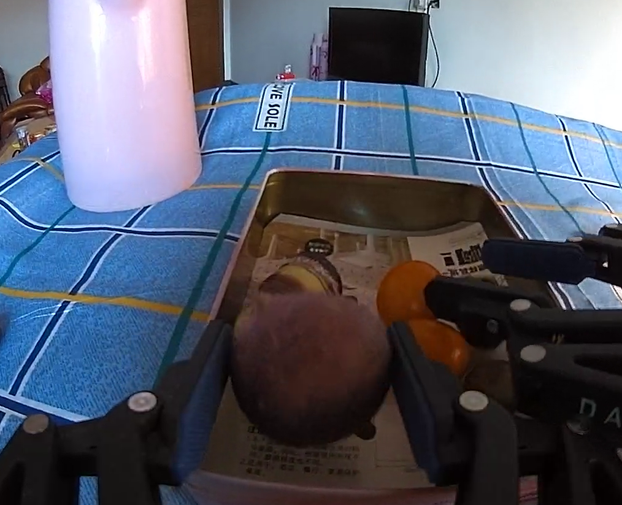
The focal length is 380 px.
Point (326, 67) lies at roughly 210.8 cm from the camera.
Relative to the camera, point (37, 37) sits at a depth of 255.7 cm.
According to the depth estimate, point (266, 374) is 9.2 cm from the camera.
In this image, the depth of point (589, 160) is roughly 38.9 cm.
